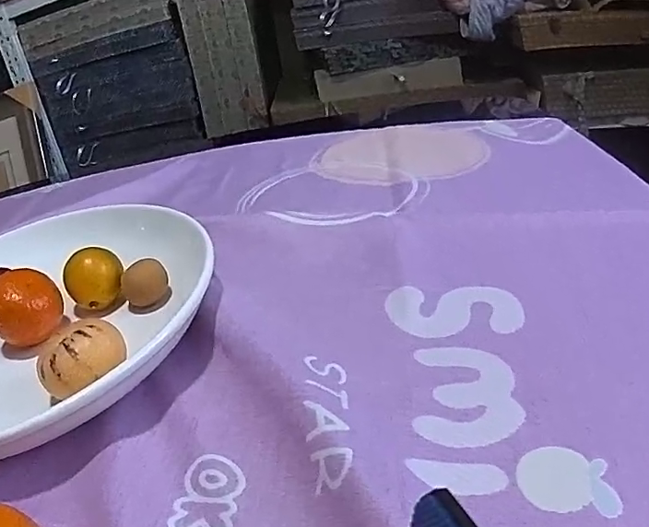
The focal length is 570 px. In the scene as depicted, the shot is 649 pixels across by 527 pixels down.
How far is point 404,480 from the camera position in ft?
0.626

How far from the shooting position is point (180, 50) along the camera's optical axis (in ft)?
4.169

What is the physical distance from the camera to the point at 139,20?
1.230 m

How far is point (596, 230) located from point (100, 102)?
1.267 meters

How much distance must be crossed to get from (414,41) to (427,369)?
1153 millimetres

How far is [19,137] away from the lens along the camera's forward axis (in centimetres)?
122.8

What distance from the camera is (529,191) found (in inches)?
16.12

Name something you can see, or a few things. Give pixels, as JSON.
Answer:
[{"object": "white oval plate", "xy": [159, 249]}]

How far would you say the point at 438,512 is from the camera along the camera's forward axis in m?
0.102

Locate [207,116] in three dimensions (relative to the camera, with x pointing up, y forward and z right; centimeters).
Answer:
(36.9, 135.5, -27.4)

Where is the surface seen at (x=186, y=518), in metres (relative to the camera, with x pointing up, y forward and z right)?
(-0.097, 0.195, -0.050)

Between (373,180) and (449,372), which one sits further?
(373,180)

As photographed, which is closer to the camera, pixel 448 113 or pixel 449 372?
pixel 449 372

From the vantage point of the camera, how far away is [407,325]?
28.8 cm

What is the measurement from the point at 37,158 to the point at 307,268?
3.775ft

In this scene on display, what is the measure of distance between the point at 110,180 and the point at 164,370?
15.14 inches

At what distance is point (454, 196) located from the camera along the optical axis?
1.359 feet
